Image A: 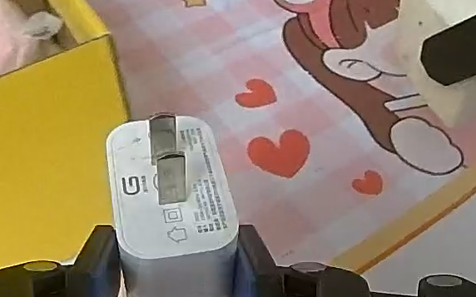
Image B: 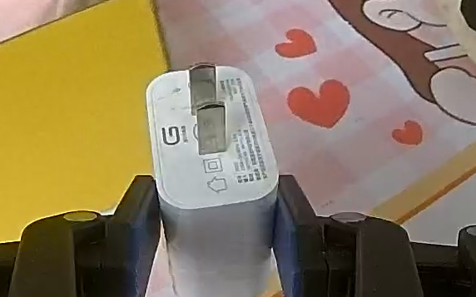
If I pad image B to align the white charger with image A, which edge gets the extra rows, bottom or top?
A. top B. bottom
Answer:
A.
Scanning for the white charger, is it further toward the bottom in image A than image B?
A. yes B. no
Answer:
A.
